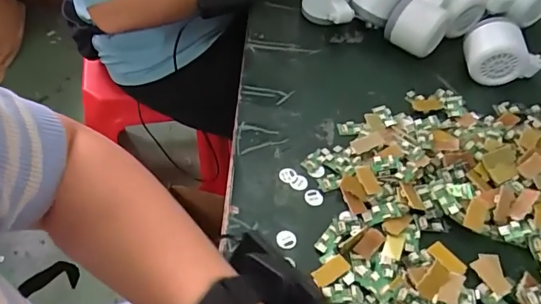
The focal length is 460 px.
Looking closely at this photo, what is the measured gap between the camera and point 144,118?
0.934 m

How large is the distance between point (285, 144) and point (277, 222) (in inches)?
3.69

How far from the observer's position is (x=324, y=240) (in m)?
0.405

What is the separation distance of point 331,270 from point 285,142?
144 millimetres

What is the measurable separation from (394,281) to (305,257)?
0.073m

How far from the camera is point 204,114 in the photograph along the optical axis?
735 mm

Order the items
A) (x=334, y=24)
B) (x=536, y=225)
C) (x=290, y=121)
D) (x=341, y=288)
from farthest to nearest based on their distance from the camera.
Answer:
(x=334, y=24) > (x=290, y=121) > (x=536, y=225) > (x=341, y=288)

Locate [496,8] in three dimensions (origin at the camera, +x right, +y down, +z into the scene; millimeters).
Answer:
(294, -188, 638)

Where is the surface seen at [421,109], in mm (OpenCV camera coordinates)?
(165, -47, 530)

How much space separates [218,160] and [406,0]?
1.652 feet

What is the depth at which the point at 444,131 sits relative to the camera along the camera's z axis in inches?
19.41

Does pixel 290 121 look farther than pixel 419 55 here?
No

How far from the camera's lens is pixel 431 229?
16.89 inches

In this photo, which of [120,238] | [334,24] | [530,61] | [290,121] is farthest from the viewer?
[334,24]

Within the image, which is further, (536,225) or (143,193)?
(536,225)

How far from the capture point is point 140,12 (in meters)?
0.589

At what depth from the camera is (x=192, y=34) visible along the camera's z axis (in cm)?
75.7

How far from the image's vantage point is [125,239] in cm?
31.3

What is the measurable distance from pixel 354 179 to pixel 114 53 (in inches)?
21.28

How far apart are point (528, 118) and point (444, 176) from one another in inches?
6.23

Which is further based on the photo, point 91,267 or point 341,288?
point 341,288

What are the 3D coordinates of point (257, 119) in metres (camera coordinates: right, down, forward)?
(-0.015, -0.035, 0.490)

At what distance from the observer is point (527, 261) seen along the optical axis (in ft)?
1.382
